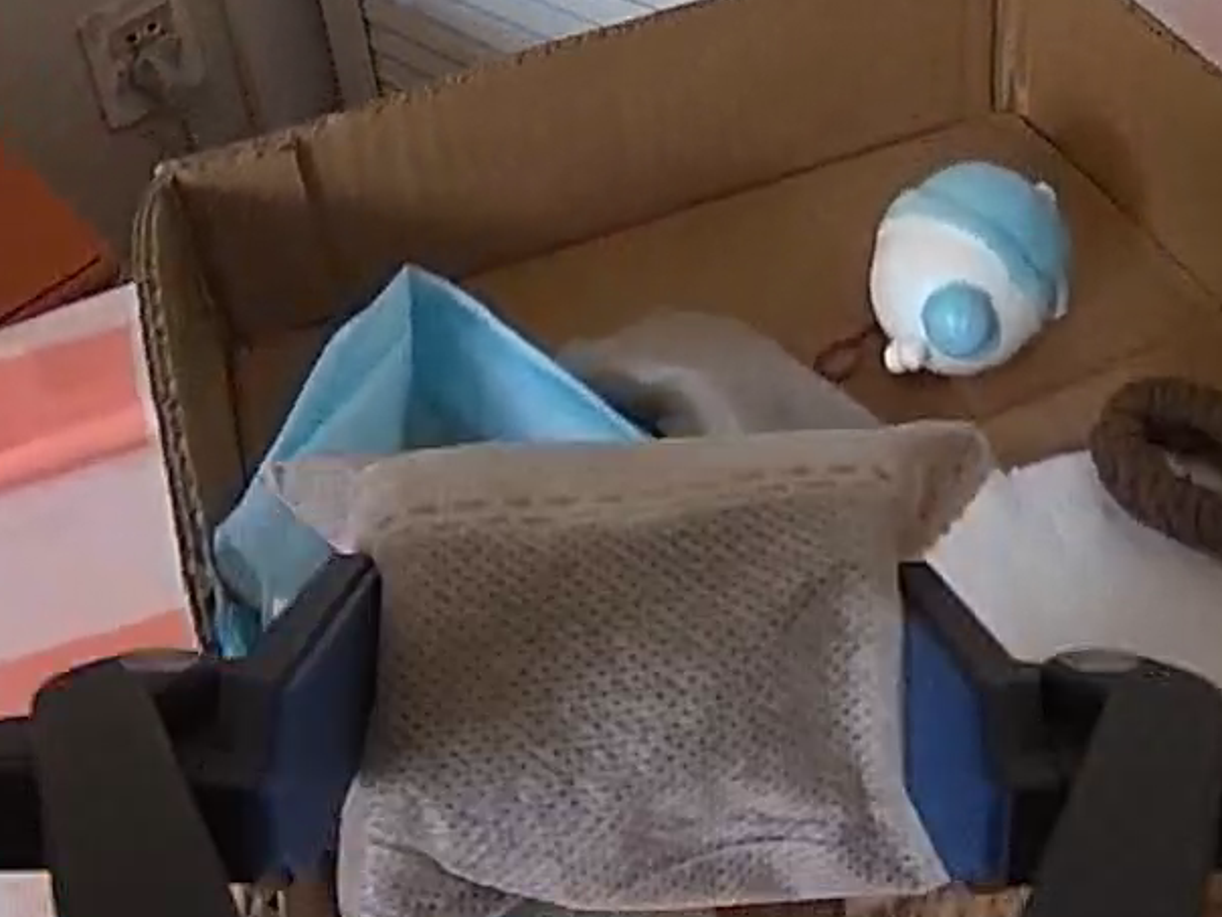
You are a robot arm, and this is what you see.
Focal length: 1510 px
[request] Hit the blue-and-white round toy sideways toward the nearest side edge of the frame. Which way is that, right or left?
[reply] right
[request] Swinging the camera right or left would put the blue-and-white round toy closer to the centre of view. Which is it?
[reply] right
